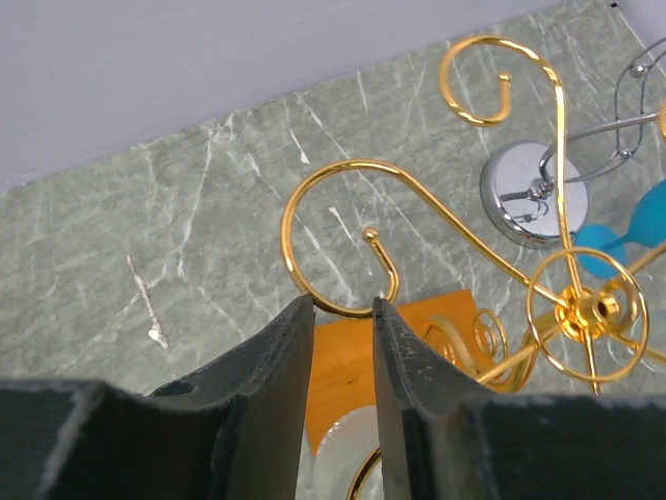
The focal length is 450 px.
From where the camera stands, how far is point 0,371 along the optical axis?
428 mm

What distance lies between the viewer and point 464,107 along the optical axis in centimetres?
60.1

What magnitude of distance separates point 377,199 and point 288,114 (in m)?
0.152

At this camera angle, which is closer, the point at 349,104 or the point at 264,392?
the point at 264,392

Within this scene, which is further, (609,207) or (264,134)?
(609,207)

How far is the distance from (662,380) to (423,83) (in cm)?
48.5

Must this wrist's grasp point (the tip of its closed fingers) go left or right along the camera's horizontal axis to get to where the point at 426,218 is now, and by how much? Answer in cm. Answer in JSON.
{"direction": "right", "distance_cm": 11.0}

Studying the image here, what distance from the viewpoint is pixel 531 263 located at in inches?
21.43

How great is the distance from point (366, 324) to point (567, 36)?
56.3 centimetres

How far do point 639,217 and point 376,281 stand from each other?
11.72 inches

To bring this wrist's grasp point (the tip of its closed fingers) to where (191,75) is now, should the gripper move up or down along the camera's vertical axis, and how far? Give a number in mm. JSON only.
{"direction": "up", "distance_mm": 197}

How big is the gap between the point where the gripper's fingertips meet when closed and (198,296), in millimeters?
356

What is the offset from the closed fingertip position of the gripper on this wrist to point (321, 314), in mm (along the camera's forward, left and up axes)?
(338, 16, -51)

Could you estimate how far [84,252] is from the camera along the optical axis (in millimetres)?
472

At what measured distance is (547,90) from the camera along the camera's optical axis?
0.636 metres

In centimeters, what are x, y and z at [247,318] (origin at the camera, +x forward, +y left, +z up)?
(47.5, 8.9, -7.1)

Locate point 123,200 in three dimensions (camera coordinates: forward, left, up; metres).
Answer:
(0.494, 0.224, 0.053)

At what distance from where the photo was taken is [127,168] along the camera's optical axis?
50.6cm

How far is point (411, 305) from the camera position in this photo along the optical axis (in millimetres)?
498

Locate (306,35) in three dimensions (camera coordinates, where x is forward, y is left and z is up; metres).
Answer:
(0.499, 0.029, 0.236)

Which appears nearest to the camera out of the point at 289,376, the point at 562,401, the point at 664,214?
the point at 562,401

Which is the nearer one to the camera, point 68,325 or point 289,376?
point 289,376

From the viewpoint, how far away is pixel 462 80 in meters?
0.616

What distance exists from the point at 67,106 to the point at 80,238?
0.424 ft

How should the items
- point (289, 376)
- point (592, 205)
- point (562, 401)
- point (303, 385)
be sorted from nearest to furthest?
1. point (562, 401)
2. point (289, 376)
3. point (303, 385)
4. point (592, 205)

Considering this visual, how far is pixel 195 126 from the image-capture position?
534 millimetres

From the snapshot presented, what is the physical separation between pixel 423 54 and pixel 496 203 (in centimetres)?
24.0
